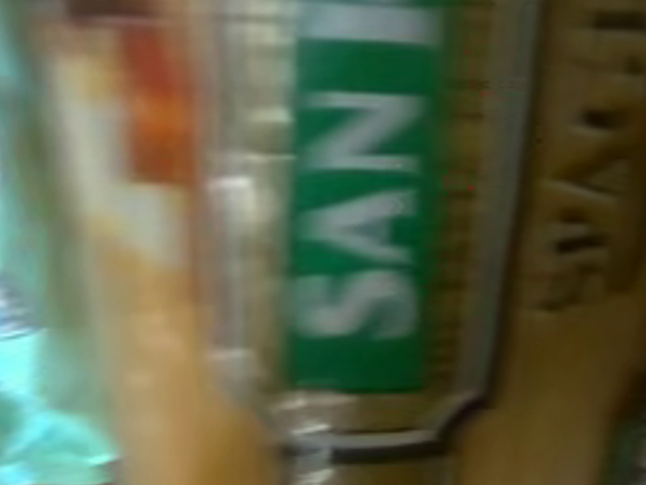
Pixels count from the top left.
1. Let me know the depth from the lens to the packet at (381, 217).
It's 69 millimeters away.
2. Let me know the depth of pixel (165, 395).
It's 84 millimeters away.
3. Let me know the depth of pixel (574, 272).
It's 75 millimeters away.
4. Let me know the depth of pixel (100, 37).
It's 73 millimeters away.
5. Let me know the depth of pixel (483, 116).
It's 66 millimeters away.
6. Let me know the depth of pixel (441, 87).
It's 65 millimeters away.
